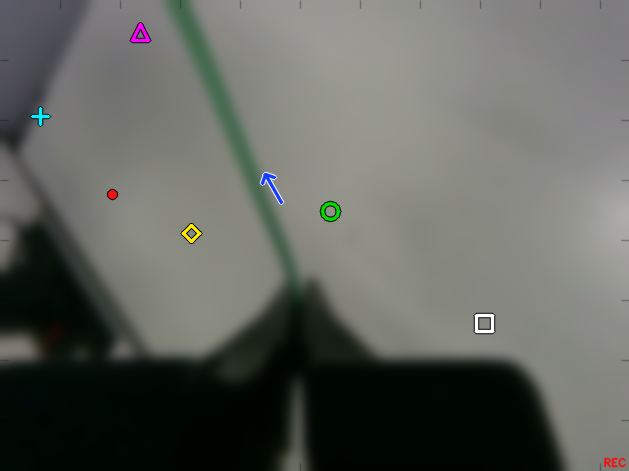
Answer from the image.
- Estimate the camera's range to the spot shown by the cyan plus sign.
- 45.7 cm
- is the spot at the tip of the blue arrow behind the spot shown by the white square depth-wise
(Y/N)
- Y
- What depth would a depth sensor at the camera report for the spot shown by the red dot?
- 37.1 cm
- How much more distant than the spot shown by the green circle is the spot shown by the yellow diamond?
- 5.8 cm
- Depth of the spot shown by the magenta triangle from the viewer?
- 38.2 cm
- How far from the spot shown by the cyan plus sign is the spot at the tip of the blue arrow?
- 35.2 cm
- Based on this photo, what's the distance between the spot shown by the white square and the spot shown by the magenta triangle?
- 40.4 cm
